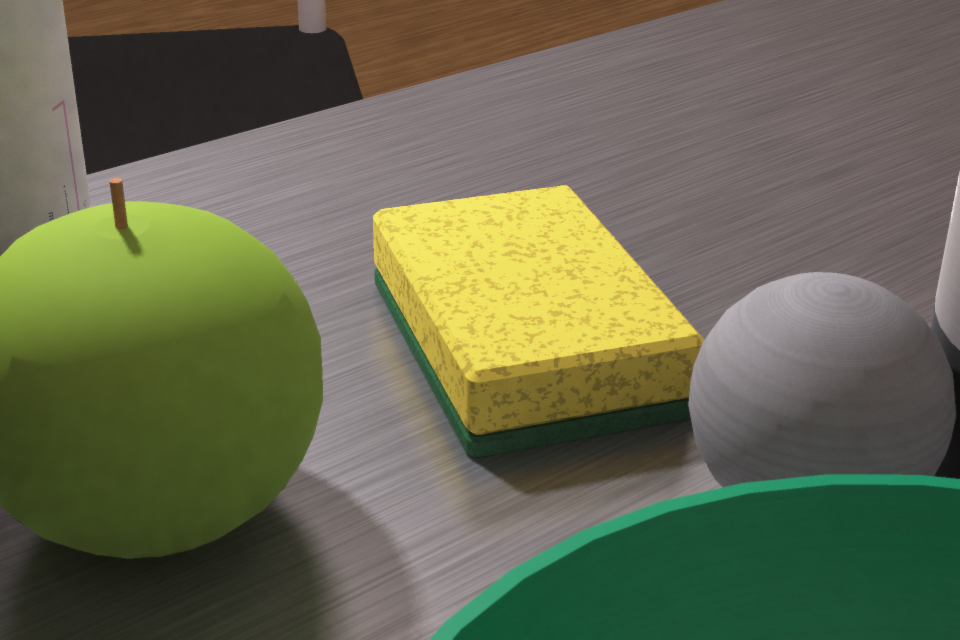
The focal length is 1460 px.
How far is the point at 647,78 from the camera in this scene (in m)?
0.57

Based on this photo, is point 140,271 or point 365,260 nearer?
point 140,271

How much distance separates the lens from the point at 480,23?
9.614ft

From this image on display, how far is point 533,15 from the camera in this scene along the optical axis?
2.98m

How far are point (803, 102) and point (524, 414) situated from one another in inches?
9.98

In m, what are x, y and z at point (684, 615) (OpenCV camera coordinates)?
(0.035, 0.051, 0.251)

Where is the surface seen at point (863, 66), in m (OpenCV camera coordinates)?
(0.153, -0.101, 0.582)

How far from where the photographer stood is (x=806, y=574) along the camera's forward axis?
257mm

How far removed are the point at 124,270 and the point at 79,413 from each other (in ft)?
0.10

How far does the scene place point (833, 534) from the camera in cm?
25.8

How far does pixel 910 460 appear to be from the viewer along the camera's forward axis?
29.7cm

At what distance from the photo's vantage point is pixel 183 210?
30.5cm

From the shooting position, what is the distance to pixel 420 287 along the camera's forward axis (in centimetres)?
37.4

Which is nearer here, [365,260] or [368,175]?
[365,260]

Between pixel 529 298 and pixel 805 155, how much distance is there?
0.586 feet

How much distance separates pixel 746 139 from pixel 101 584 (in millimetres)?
298

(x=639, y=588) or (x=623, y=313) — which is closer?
(x=639, y=588)
